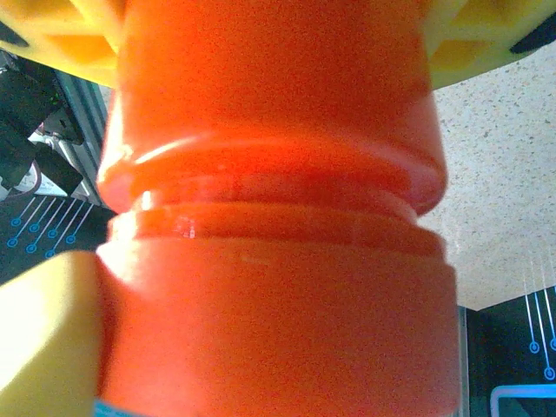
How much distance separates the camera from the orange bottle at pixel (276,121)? approx. 1.8 in
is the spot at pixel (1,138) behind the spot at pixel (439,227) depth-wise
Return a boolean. false
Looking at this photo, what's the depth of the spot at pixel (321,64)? approx. 1.9 in
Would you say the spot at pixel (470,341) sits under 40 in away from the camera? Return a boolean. true
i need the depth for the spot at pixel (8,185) approx. 14.3 in
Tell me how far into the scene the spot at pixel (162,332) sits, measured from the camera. approx. 1.6 in
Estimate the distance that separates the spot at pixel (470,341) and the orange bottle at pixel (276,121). approx. 30.7 in
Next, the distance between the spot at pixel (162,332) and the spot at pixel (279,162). approx. 1.0 in
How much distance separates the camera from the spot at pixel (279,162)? approx. 1.9 in
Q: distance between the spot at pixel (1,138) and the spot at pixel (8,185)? approx. 2.0 in
